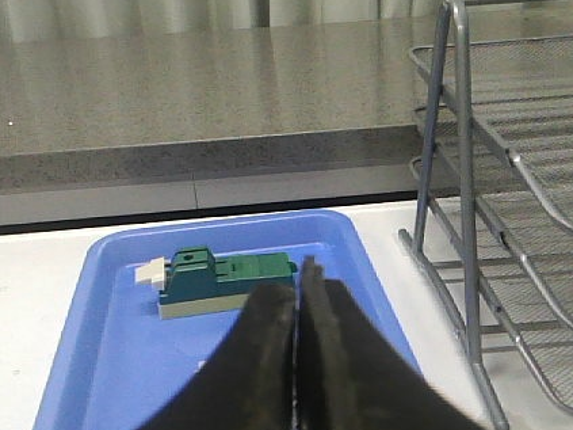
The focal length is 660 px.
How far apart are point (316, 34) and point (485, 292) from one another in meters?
0.818

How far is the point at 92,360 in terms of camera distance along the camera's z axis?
0.538 m

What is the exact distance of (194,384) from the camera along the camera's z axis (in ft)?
0.271

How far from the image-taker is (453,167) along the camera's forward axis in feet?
1.716

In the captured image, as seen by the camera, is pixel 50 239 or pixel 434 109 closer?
pixel 434 109

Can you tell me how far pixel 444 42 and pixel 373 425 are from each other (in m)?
0.475

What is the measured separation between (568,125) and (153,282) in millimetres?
370

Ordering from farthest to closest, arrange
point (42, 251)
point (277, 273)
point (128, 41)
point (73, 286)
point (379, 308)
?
1. point (128, 41)
2. point (42, 251)
3. point (73, 286)
4. point (277, 273)
5. point (379, 308)

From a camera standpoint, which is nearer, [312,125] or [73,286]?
[73,286]

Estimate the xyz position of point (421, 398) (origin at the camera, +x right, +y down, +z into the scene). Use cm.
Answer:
(1.5, 2.0, 7.6)

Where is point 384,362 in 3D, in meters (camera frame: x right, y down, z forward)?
(0.012, 0.018, 0.084)

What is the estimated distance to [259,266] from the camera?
1.969 ft

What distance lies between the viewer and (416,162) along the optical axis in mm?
703

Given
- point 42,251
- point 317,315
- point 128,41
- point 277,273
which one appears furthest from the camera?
point 128,41

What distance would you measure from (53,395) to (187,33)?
922 millimetres

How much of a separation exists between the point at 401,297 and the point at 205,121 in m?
0.328

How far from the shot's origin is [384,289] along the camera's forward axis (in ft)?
1.848

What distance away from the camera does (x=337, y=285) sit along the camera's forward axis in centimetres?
11.1

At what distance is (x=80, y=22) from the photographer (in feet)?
4.176

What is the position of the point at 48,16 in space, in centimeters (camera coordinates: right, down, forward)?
(-46.1, -38.3, 127.6)

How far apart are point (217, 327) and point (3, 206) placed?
1.067 ft

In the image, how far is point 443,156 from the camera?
0.551 meters

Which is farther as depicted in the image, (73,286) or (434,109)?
(73,286)
